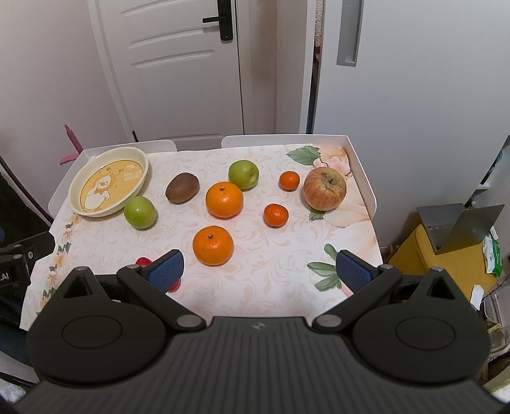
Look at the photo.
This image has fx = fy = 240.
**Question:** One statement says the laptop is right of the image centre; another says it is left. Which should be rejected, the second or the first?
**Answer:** the second

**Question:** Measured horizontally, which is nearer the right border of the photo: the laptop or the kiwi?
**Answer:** the laptop

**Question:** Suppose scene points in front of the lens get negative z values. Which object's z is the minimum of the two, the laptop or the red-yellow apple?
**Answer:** the laptop

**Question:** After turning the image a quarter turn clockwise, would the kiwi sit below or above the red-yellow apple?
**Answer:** above

